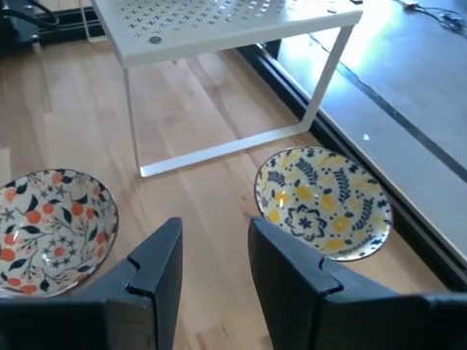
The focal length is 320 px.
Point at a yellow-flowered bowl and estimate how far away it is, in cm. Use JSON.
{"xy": [320, 197], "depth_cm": 32.6}
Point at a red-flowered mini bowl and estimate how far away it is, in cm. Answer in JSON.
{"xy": [39, 236], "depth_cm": 29.4}
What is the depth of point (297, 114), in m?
0.425
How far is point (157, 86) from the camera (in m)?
0.460
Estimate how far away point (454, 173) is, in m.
1.483
